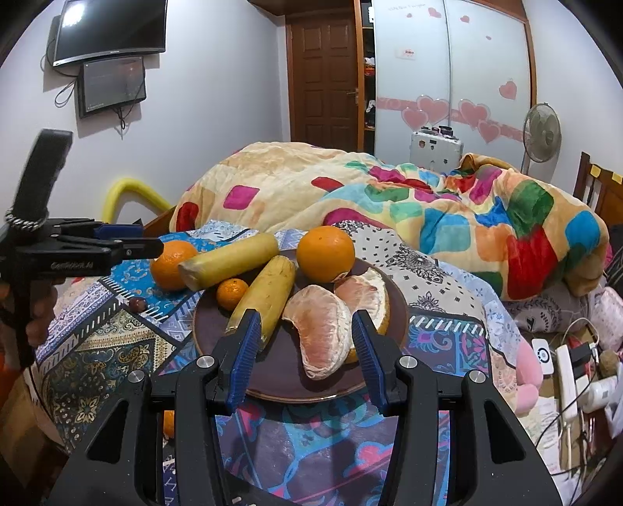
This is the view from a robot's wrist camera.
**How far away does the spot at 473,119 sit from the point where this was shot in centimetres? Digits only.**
131.5

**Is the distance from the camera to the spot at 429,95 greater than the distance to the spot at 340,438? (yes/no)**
yes

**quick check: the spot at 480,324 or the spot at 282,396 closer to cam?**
spot at 282,396

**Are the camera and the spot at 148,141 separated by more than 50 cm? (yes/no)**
yes

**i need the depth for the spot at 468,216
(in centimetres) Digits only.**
47.5

